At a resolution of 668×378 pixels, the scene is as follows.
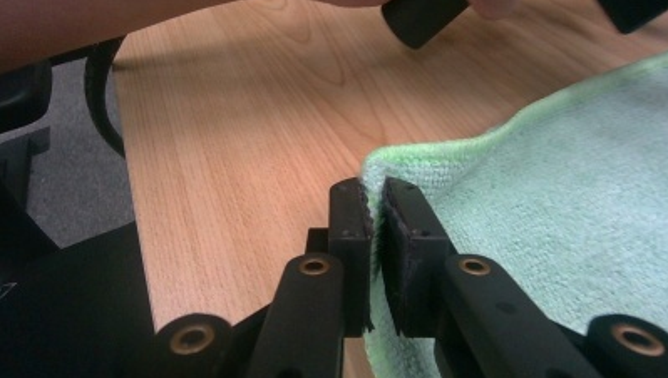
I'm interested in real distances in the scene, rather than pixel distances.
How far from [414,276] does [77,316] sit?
0.748 ft

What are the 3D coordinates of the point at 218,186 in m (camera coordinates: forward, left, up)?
(0.145, 0.046, 0.001)

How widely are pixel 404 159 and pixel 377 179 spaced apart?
1.2 cm

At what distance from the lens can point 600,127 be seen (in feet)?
0.39

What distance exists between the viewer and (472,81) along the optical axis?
15.7cm

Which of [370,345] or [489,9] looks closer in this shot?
[370,345]

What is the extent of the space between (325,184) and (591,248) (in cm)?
8.5

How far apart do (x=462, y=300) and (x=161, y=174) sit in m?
0.13

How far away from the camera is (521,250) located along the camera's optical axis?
94mm

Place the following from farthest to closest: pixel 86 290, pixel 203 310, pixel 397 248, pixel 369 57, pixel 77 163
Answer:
pixel 77 163
pixel 86 290
pixel 369 57
pixel 203 310
pixel 397 248

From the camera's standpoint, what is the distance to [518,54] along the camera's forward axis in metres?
0.16

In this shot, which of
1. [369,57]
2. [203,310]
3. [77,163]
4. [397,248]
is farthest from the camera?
[77,163]

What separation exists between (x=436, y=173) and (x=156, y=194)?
109 mm

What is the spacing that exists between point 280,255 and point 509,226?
73mm

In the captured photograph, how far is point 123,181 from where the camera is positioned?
102.3 cm

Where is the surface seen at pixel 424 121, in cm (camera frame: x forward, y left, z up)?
(14.8, -3.7, 2.8)

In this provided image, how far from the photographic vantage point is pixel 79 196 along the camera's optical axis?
3.329ft

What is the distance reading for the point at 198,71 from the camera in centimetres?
18.9

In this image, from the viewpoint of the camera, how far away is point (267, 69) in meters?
0.18

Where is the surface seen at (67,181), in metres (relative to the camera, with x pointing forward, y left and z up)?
(1.051, 0.766, 0.022)

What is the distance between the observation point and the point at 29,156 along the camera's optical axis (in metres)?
1.09

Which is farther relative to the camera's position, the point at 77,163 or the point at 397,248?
the point at 77,163

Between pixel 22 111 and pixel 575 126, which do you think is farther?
pixel 22 111
